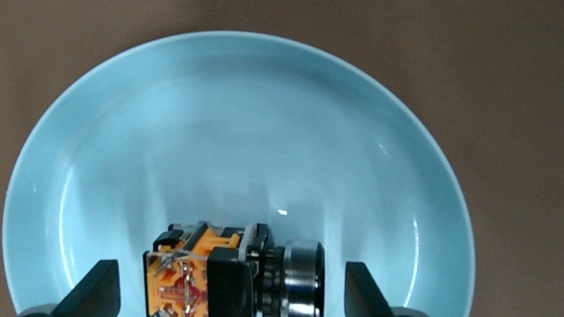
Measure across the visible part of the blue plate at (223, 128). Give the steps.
Actual size ~ 17.6 cm
Edge pixels: (6, 201), (463, 201)
Apparent size = 463 - 6 = 457 px
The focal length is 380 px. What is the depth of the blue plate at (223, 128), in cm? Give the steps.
Depth = focal length * actual size / apparent size = 380 * 17.6 / 457 = 14.6 cm
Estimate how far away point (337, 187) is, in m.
0.15
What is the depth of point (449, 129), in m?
0.15
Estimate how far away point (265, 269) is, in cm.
14.3
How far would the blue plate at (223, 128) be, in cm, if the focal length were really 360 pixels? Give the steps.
Depth = focal length * actual size / apparent size = 360 * 17.6 / 457 = 13.9 cm
